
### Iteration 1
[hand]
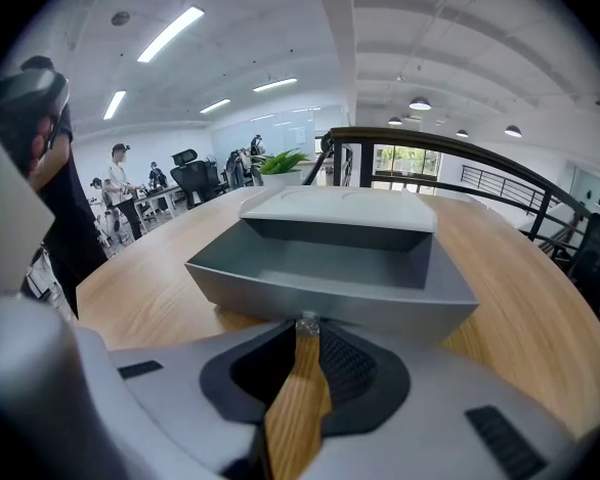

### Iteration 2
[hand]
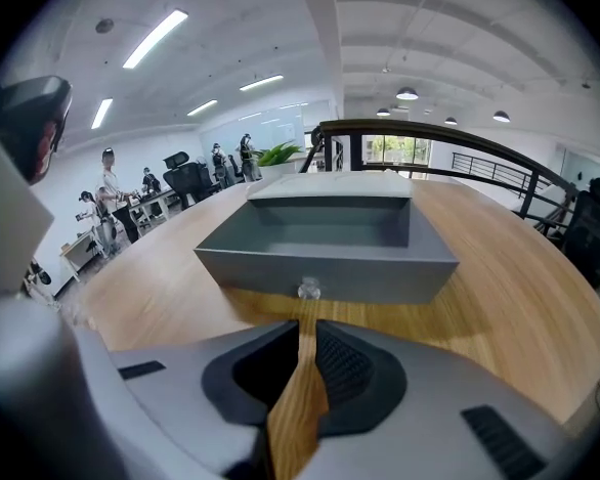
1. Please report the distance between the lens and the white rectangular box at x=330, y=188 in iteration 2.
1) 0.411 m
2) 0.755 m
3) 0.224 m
3
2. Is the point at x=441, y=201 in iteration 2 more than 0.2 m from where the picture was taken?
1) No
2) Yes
2
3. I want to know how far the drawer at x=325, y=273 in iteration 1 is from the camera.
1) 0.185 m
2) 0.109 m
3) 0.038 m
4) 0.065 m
1
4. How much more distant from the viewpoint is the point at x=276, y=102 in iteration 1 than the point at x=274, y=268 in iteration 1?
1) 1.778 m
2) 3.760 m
2
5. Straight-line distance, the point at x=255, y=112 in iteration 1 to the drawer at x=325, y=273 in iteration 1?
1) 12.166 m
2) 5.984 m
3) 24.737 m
2
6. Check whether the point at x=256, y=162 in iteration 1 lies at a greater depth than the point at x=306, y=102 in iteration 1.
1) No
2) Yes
1
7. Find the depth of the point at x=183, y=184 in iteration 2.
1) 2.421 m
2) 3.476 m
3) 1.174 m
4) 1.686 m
4
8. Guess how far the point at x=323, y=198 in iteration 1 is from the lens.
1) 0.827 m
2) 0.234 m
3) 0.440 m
2
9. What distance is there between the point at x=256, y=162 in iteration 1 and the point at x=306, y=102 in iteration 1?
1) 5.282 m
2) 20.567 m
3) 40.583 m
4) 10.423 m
1
